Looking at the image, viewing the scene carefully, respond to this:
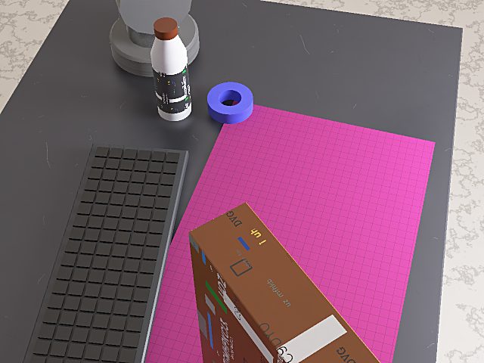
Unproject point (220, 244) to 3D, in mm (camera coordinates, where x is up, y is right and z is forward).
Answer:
(-49, -17, 590)

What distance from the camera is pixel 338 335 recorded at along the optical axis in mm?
539

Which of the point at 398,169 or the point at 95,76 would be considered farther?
the point at 95,76

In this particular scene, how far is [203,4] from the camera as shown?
122.7 cm

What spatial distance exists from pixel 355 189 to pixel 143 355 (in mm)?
349

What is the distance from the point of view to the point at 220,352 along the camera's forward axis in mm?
689

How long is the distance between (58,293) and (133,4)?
0.402m

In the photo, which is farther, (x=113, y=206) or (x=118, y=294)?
(x=113, y=206)

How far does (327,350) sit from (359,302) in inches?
13.88

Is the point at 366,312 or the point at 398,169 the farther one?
the point at 398,169

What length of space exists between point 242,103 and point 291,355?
1.885ft

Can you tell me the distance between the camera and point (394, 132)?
1045 mm

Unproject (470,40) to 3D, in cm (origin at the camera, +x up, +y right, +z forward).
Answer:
(45.5, 73.6, 245.1)

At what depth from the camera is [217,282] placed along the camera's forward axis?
0.590m

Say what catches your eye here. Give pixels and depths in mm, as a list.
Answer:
- bottle (170, 71): 992 mm

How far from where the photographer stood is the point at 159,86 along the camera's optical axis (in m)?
1.020

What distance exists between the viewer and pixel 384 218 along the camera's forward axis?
0.950 meters

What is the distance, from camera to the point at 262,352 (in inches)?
22.31
